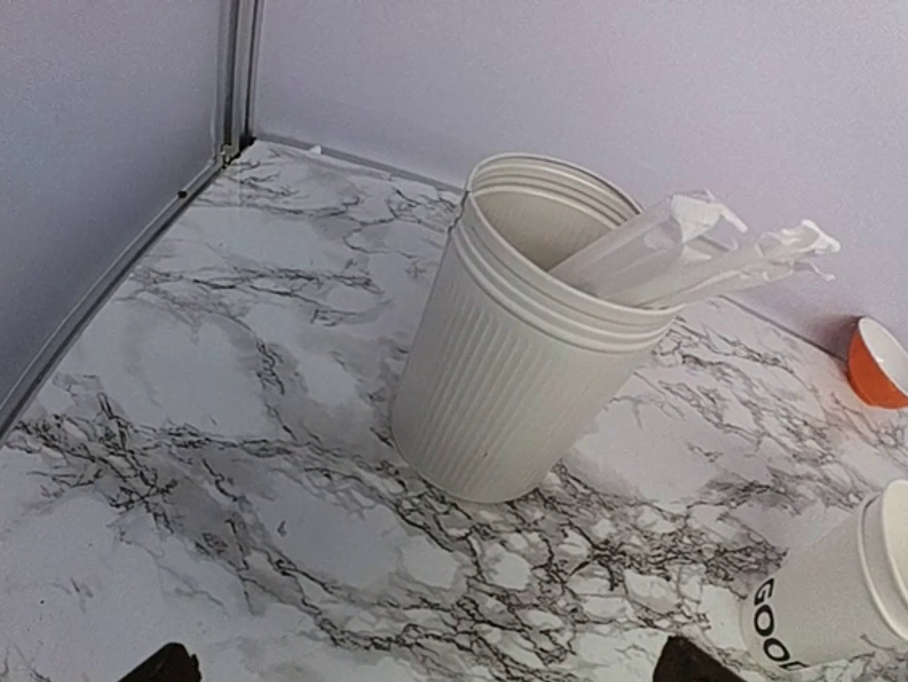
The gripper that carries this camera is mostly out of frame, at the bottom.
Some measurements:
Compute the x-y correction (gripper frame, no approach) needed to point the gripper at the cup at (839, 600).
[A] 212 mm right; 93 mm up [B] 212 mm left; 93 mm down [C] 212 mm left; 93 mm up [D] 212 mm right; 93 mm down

[D] 212 mm right; 93 mm down

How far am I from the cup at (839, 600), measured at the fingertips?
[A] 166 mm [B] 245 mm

[B] 245 mm

